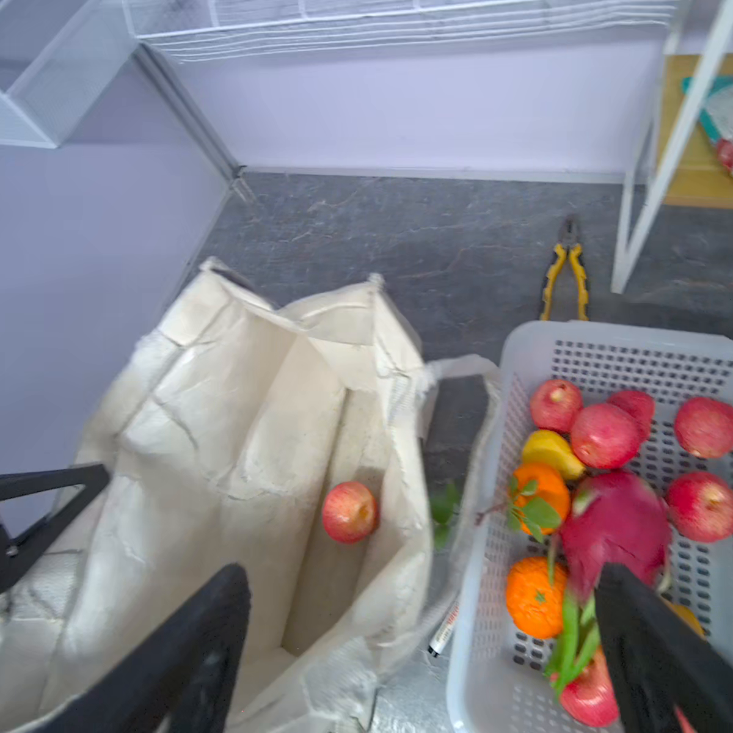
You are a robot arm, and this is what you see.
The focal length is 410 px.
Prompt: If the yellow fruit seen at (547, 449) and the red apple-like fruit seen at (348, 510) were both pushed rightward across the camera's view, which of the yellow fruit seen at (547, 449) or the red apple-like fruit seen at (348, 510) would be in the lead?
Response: the yellow fruit

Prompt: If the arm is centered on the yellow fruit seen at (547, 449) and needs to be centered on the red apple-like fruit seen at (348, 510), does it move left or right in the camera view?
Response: left

